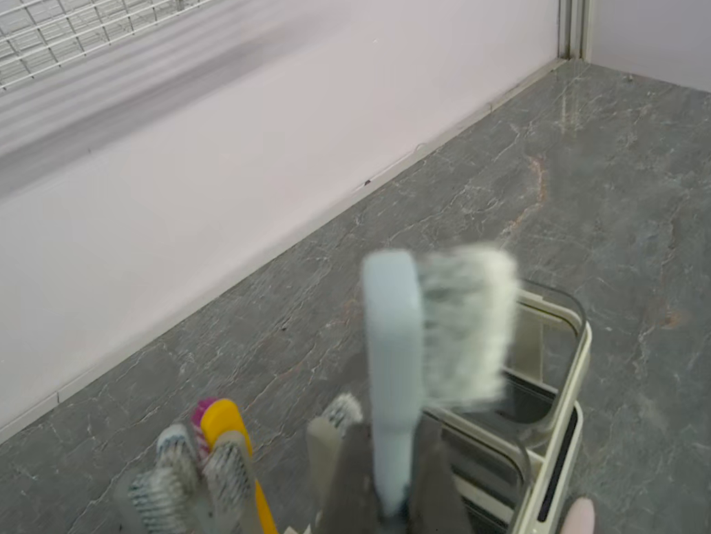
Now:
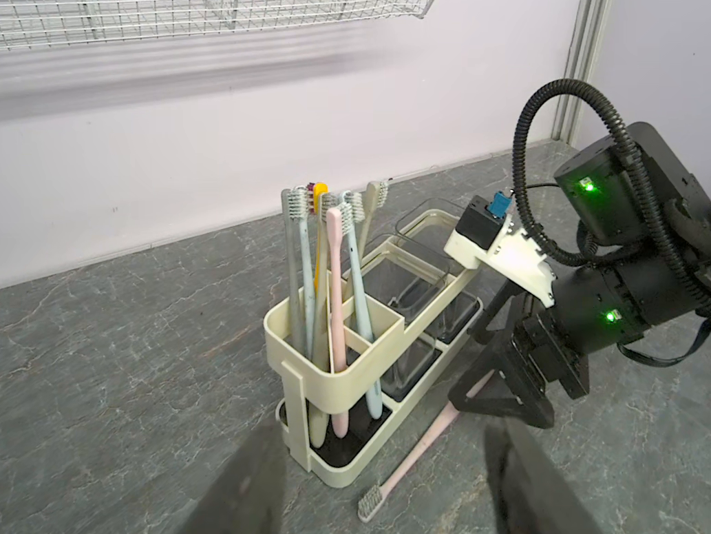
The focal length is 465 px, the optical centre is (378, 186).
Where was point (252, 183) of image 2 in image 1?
[172, 265]
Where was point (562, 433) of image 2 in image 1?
out of view
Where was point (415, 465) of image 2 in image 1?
out of view
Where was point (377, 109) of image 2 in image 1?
[322, 101]
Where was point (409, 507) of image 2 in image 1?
out of view
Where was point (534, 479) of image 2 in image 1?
on the gripper
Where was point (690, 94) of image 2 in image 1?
out of view
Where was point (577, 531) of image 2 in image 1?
on the gripper
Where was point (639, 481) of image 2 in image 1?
out of view
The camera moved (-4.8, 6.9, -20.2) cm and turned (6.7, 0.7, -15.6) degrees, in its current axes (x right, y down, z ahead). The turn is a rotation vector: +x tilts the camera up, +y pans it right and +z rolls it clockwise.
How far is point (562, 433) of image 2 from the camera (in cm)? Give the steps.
In image 1: out of view, so can't triangulate
Depth by eye ≈ 39.0 cm
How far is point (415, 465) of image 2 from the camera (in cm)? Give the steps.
In image 1: out of view, so can't triangulate
Depth by eye ≈ 36.3 cm
